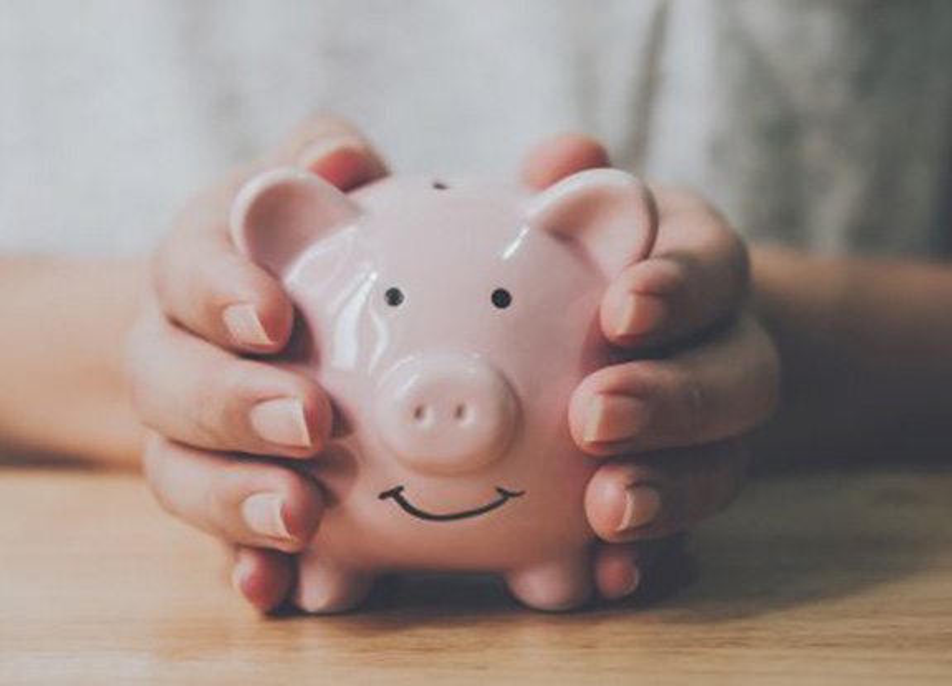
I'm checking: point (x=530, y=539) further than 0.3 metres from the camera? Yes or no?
Yes.

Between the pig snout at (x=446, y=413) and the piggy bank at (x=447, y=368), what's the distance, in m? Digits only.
0.008

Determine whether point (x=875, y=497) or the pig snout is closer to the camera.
pig snout

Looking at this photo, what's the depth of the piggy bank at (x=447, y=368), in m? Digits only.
0.411

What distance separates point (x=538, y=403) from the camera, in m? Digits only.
0.416

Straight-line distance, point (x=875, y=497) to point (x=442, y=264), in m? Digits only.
0.156

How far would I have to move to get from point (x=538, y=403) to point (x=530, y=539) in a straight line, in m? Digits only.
0.026

